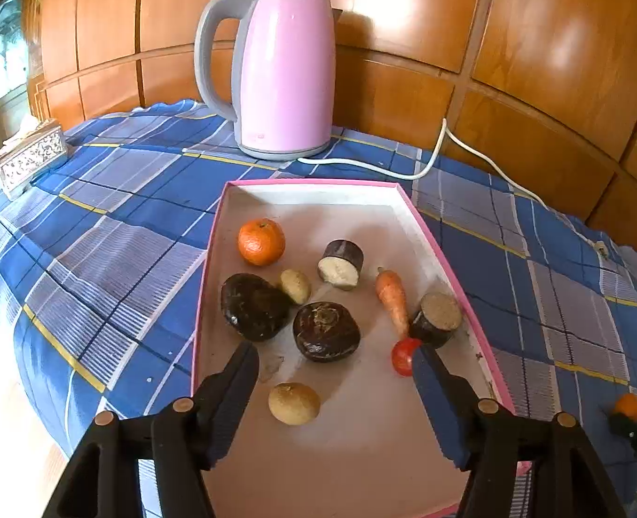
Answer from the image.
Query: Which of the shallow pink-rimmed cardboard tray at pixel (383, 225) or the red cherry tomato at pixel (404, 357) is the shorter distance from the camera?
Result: The red cherry tomato.
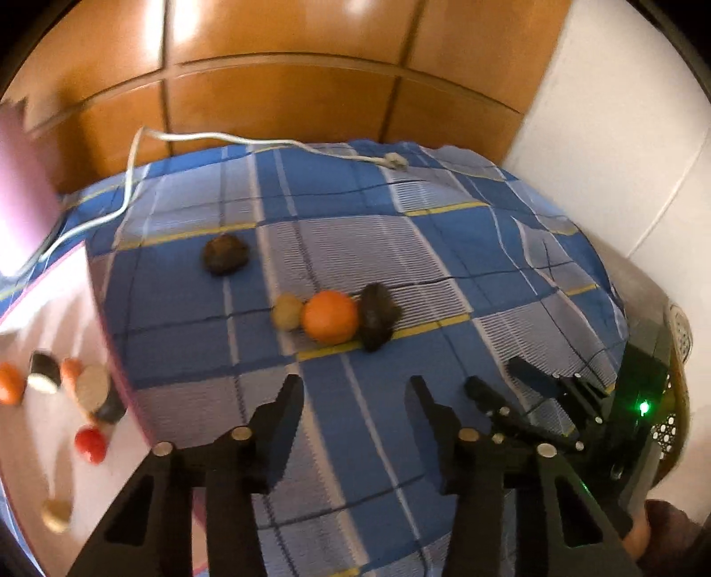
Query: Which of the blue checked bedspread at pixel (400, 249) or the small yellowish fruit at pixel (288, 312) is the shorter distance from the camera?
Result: The small yellowish fruit.
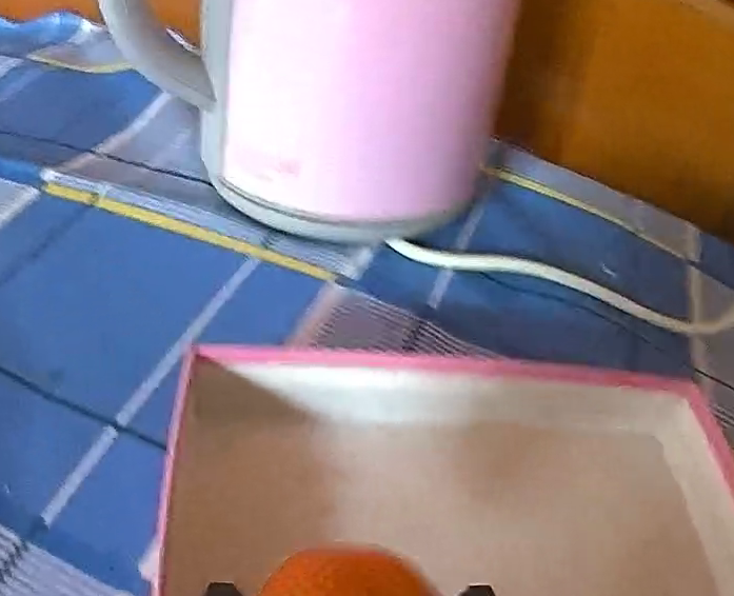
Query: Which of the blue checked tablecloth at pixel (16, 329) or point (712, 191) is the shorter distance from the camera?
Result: The blue checked tablecloth at pixel (16, 329).
